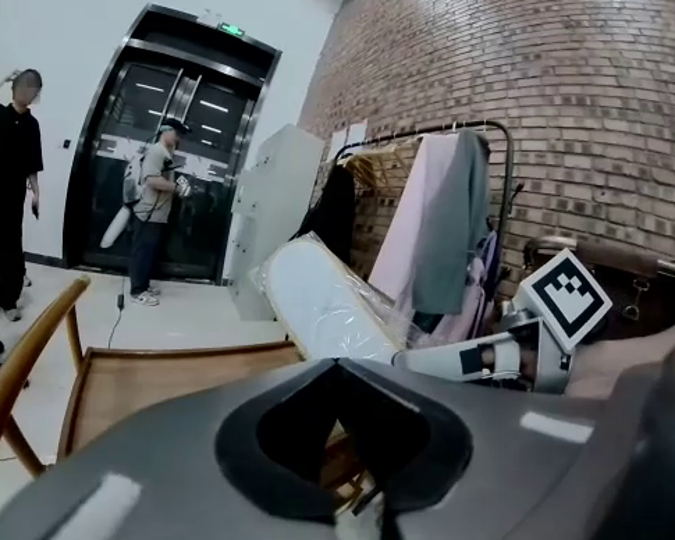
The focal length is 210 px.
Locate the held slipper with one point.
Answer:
(322, 313)

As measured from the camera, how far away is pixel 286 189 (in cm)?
176.7

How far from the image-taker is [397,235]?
0.58 meters

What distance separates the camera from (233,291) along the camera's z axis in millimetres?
2226

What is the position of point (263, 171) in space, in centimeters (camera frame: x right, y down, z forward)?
(-71.9, -95.8, 185.8)

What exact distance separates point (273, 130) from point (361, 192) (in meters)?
1.88

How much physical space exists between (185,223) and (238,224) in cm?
67.1

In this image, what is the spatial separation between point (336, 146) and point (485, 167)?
142.6 cm

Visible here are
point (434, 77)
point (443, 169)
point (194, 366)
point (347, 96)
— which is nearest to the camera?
point (194, 366)

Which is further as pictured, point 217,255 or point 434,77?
point 217,255

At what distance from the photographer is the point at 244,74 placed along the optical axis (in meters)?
1.88

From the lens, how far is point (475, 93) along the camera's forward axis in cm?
78.5

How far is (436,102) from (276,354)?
148.3cm

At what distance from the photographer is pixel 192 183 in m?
2.12

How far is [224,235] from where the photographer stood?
2.41m

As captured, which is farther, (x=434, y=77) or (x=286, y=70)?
(x=286, y=70)

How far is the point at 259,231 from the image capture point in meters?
1.74

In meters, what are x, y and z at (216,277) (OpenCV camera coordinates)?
(-1.560, 0.109, 2.479)
